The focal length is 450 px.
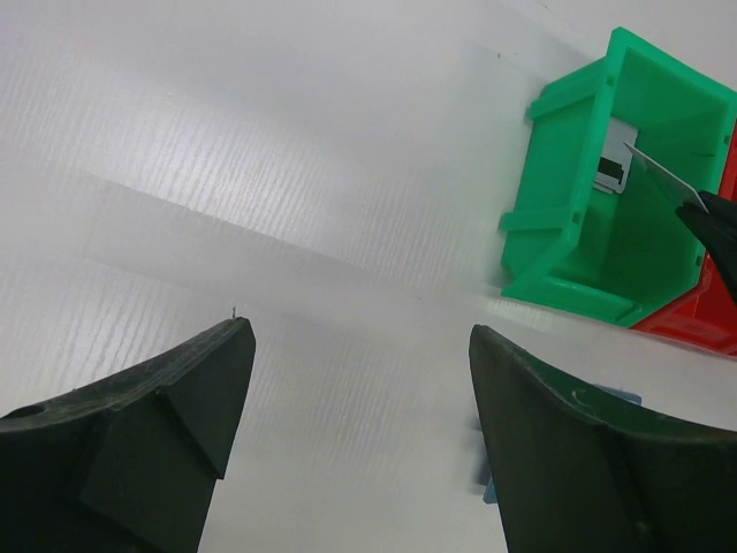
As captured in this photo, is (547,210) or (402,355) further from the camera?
(402,355)

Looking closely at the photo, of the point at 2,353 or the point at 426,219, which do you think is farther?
the point at 426,219

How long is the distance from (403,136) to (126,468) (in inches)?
11.25

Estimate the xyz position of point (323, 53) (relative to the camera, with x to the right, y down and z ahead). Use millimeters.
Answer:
(-34, -151, 298)

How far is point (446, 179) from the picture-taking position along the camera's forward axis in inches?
13.06

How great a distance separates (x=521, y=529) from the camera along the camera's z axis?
9.6 cm

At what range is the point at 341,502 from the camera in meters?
0.322

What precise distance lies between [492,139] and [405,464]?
25.4 cm

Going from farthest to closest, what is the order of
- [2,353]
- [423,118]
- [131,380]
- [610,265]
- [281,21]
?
[610,265] > [423,118] > [281,21] > [2,353] > [131,380]

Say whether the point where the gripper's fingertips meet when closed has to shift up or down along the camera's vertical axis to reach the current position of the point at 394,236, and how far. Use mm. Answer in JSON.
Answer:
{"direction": "up", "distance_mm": 48}

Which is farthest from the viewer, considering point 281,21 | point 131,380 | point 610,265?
point 610,265

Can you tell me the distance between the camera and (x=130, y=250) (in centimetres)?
27.0

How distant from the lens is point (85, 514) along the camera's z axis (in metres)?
0.067

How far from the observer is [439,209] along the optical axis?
33.2 cm

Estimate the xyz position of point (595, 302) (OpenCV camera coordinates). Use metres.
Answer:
(0.165, 0.016, 0.333)

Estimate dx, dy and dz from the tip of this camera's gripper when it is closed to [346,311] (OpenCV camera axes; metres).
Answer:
(-0.014, 0.005, 0.165)

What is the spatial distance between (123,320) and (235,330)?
0.585 feet

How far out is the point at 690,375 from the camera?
1.396ft

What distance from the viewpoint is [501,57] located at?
1.115 ft

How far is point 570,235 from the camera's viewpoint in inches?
10.82

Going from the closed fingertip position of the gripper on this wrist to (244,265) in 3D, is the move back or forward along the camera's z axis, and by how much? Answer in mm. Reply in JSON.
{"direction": "forward", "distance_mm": 142}

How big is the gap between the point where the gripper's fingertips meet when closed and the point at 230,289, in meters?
0.165

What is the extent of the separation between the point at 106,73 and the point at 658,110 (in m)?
0.380

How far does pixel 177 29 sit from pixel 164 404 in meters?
0.266

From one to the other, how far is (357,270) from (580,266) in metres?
0.194

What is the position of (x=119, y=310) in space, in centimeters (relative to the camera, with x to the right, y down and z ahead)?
(-15.4, 1.8, 27.0)

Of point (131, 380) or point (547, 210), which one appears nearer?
point (131, 380)
